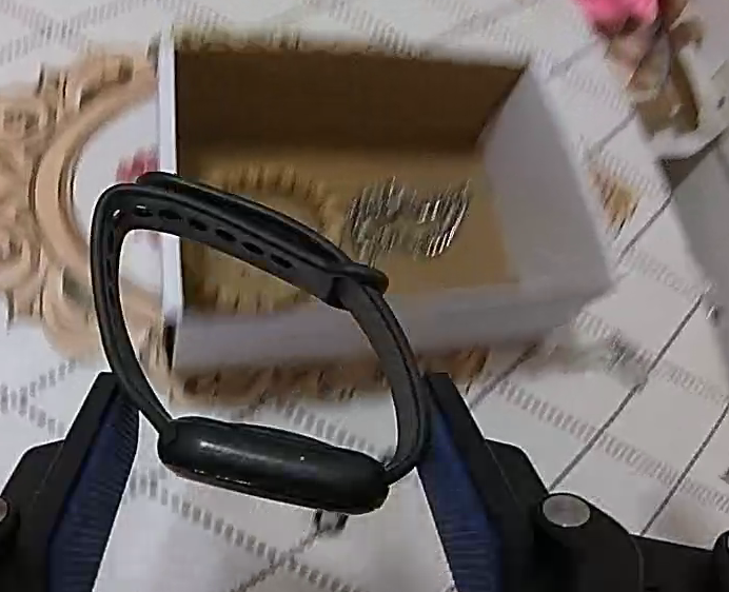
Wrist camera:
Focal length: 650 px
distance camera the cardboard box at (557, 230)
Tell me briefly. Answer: The camera is separated from the cardboard box at (557, 230) by 29.1 cm.
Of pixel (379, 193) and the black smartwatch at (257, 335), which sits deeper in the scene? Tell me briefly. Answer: Comparing pixel (379, 193) with the black smartwatch at (257, 335), the object at greater depth is pixel (379, 193).
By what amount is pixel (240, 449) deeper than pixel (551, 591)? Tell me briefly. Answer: The depth of pixel (240, 449) exceeds that of pixel (551, 591) by 2.7 cm.
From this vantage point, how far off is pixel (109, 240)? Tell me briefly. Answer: The camera is separated from pixel (109, 240) by 12.2 cm.
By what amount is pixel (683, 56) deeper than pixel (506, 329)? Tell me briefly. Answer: How much farther pixel (683, 56) is than pixel (506, 329) from the camera: 49.1 cm.
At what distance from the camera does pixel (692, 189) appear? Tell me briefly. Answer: The depth of pixel (692, 189) is 84.1 cm.
